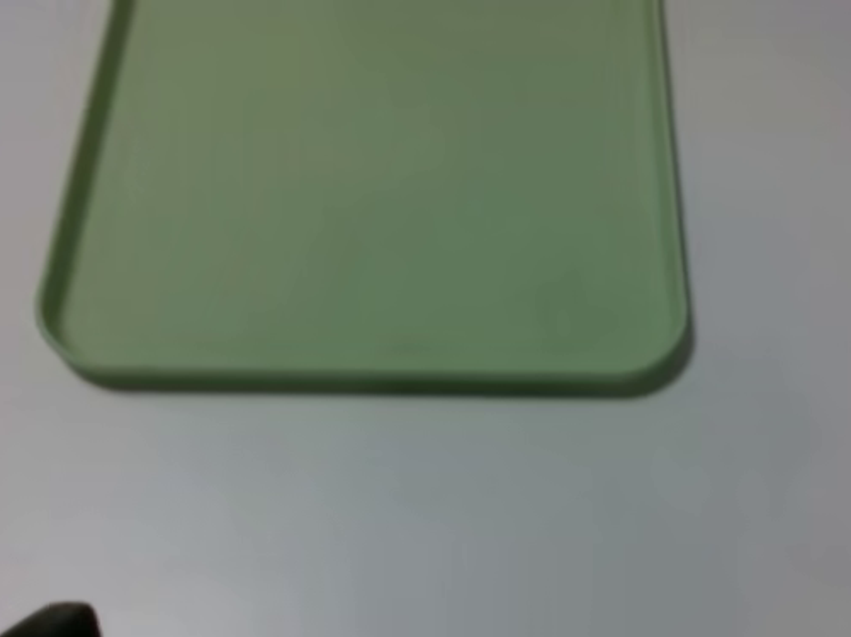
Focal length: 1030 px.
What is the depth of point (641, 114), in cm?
49.7
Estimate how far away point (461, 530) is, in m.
0.40
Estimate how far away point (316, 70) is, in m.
0.51
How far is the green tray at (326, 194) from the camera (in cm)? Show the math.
Real size ~ 27.0 cm
Edge pixels: (67, 197), (676, 197)
Size in pixels = 676 - 67 = 609 px
Distance from the camera = focal length * real size / size in pixels = 1030 * 27.0 / 609 = 45.7 cm
